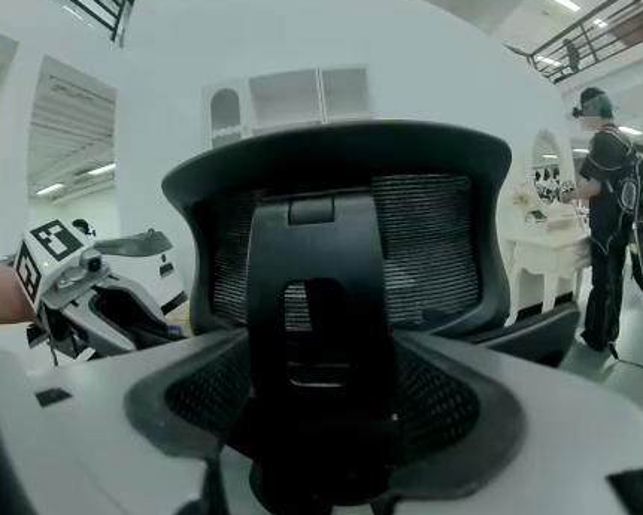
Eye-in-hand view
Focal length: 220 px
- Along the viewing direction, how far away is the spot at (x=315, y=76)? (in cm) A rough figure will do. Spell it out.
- One hundred four centimetres.
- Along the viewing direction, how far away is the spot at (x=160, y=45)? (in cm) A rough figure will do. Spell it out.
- One hundred nine centimetres.
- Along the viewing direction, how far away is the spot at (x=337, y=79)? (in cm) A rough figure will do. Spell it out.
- One hundred eight centimetres.
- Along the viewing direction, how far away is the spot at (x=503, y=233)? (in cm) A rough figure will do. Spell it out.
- One hundred forty-five centimetres.
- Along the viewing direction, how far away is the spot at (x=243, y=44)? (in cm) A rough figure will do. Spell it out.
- One hundred six centimetres.
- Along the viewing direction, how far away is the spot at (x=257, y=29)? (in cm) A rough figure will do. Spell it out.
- One hundred three centimetres.
